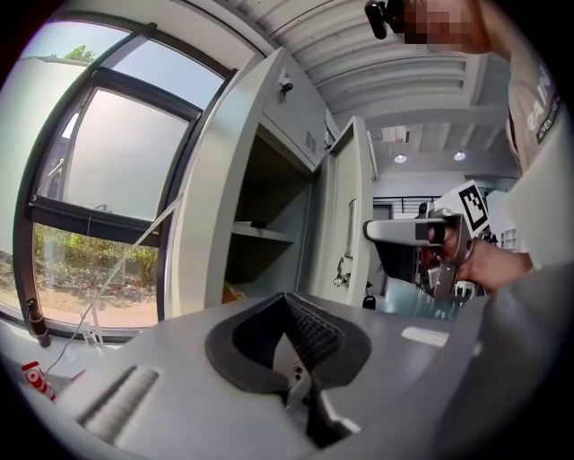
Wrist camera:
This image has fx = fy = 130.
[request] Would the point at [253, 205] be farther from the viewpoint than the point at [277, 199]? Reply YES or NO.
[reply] YES
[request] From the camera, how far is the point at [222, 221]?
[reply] 0.203 m.
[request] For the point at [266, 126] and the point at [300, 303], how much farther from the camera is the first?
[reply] Around 0.169 m, I think.
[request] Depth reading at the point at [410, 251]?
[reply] The camera is 0.148 m from the point at [410, 251].
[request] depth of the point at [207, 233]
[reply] About 0.205 m.
